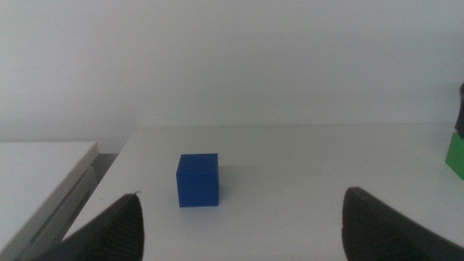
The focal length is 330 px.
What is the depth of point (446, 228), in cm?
38.2
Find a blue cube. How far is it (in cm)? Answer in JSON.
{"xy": [197, 175], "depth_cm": 40.3}
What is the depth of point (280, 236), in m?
0.376
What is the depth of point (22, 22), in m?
0.567
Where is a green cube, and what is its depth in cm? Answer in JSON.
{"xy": [454, 156], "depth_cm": 48.3}
